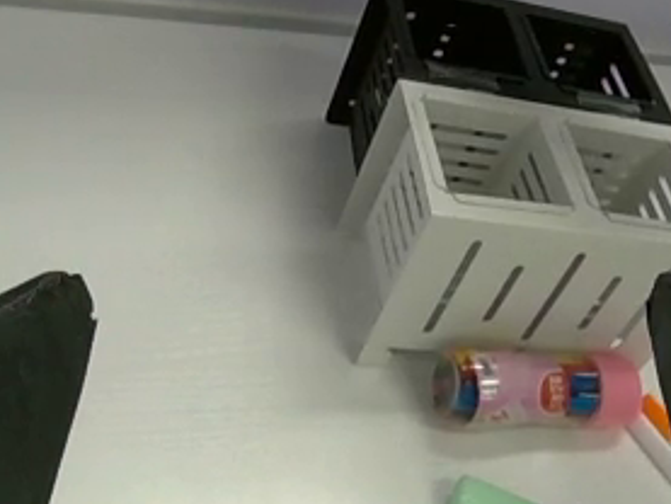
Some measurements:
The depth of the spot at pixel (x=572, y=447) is 22.0 inches.
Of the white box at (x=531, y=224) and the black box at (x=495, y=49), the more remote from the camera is the black box.
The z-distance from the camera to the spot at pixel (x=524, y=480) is 21.0 inches.
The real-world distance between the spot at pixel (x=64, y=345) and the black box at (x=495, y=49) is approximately 20.6 inches.
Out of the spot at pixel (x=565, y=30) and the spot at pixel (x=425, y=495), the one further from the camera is the spot at pixel (x=565, y=30).
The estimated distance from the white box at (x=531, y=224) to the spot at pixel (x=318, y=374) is 5.9 inches.
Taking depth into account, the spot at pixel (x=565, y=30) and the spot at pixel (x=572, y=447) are 10.9 inches apart.
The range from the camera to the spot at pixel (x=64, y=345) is 5.7 inches.
